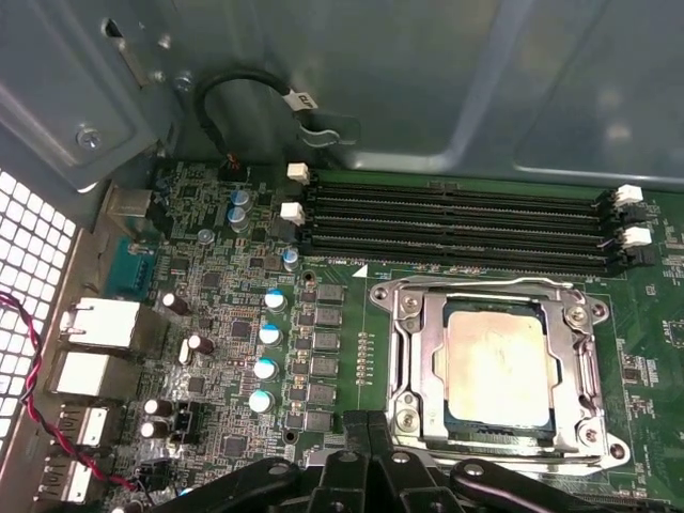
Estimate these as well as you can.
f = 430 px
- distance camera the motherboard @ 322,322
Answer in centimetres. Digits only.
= 17.4
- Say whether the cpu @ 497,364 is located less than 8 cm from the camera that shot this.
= no
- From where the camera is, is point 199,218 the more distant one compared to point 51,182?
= yes
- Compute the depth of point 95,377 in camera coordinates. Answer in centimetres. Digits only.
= 14.7
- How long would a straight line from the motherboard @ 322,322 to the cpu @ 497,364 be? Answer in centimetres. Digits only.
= 7.1
